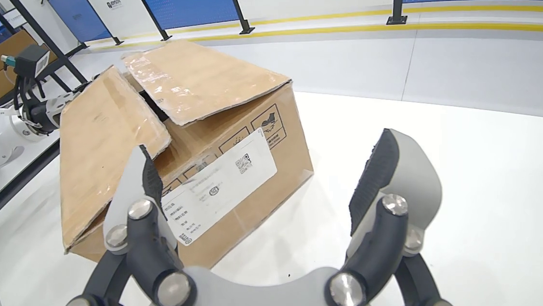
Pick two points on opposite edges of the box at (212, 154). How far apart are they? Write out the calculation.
Physical size ≈ 30.3 cm
Endpoints: (61, 145), (310, 161)
Apparent size = √((310 - 61)² + (161 - 145)²) = 250 px
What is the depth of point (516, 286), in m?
0.20
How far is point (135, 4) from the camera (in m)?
2.96
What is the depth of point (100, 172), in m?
0.21
